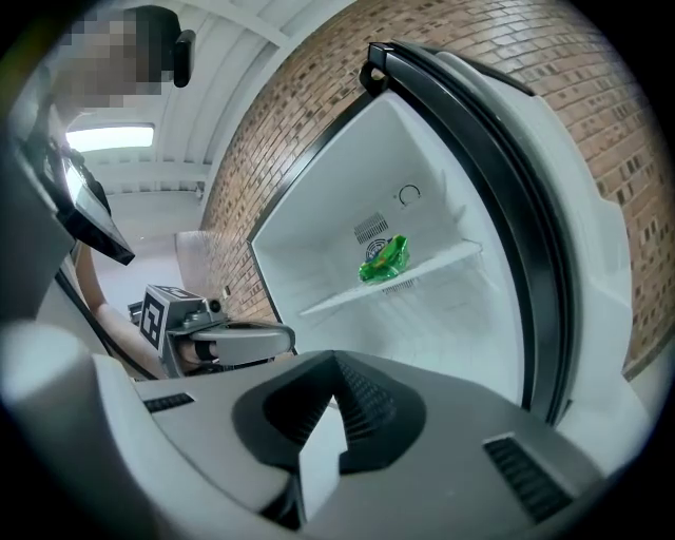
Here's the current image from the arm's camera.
what is distance of the green snack packet at (382, 258) to the camera
Use m. Use a full sentence.
Answer: The z-distance from the camera to the green snack packet at (382, 258) is 0.232 metres.
How much farther off is the spot at (276, 170) than the spot at (287, 194) (m)? Use a full sentence.
Answer: Measured from the camera, the spot at (276, 170) sits behind the spot at (287, 194) by 0.499 metres.
Between the spot at (245, 352) and the spot at (303, 218), which is at greater depth? Use a full sentence.
Answer: Of the spot at (245, 352) and the spot at (303, 218), the more distant from the viewpoint is the spot at (303, 218).
How far off is the spot at (275, 226) from whoever took this picture (m)? Use a full sentence.
Answer: Looking through the camera, the spot at (275, 226) is about 0.300 metres away.
